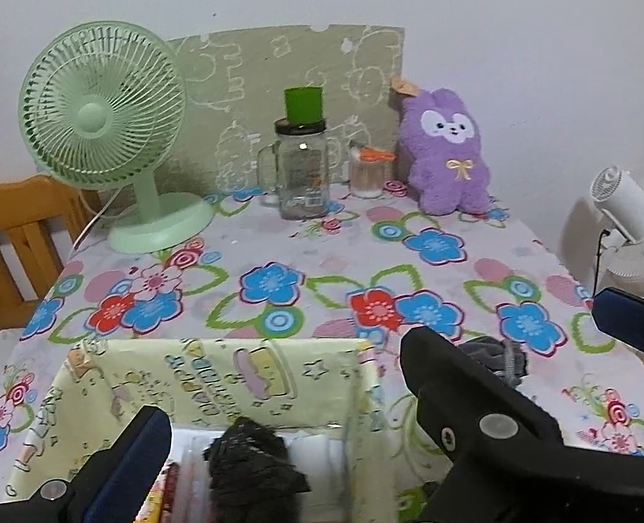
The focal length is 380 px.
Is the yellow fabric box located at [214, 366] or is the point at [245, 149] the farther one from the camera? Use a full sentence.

Comparing the yellow fabric box located at [214, 366] with the point at [245, 149], the object at greater depth is the point at [245, 149].

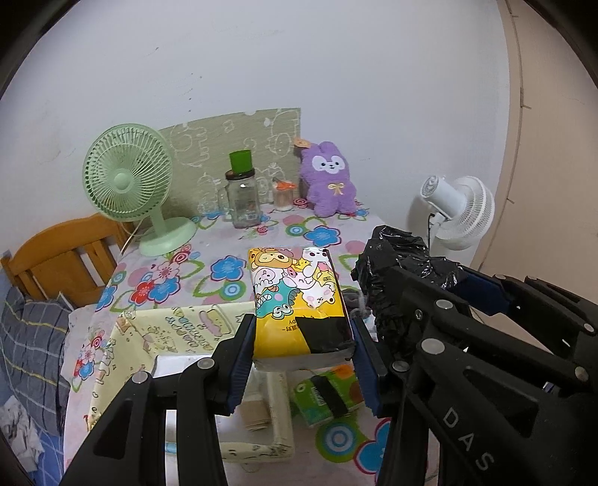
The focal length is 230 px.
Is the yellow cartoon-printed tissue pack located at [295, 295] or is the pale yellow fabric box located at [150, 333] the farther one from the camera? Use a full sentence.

Comparing the yellow cartoon-printed tissue pack located at [295, 295] with the pale yellow fabric box located at [150, 333], the object at greater depth is the pale yellow fabric box.

